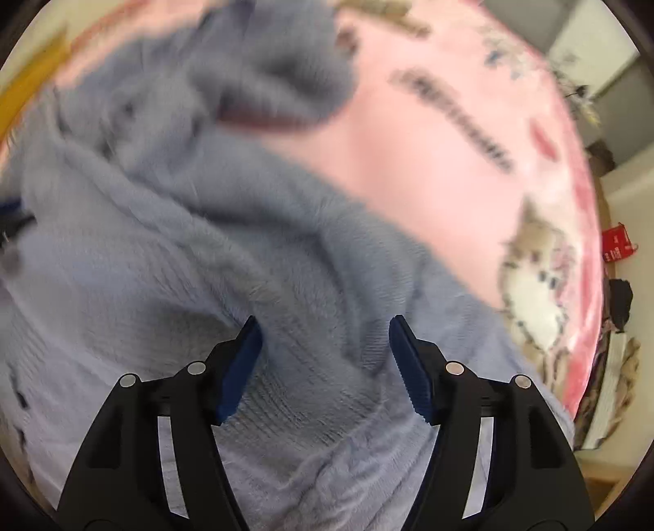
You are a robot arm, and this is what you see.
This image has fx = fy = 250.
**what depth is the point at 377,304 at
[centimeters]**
13.5 cm

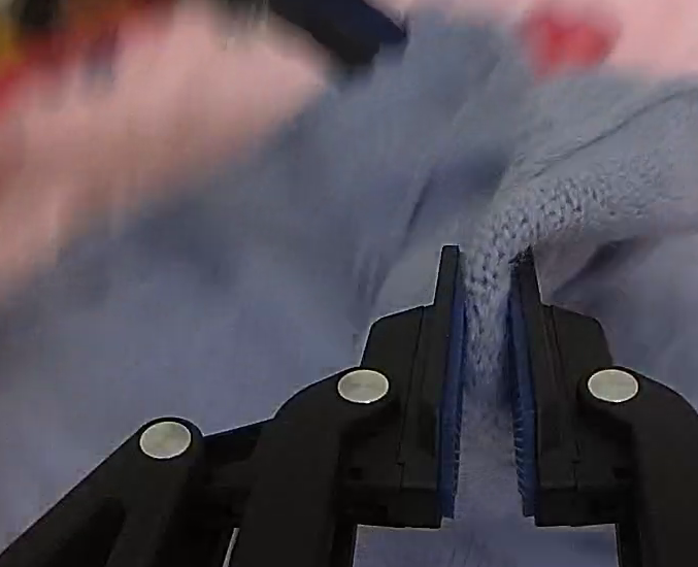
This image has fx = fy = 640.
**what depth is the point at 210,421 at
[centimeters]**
32.3 cm

